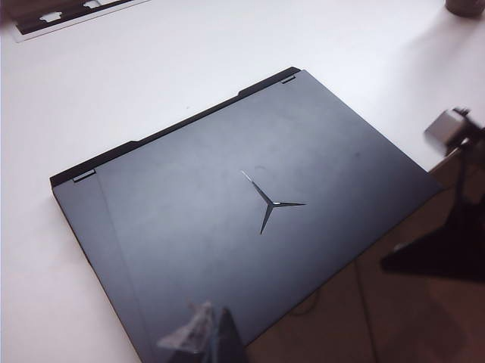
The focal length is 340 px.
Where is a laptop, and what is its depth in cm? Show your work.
Location: (236, 208)
Edge pixels: (102, 284), (385, 139)
Span in the image = √((385 - 102)² + (284 - 139)²) = 318 px
True span ≈ 36.3 cm
Distance from the camera = focal length · true span / span in the image = 340 · 36.3 / 318 = 38.8 cm
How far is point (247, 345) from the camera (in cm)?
29.5
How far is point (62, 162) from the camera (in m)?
0.417
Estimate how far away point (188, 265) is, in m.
0.332
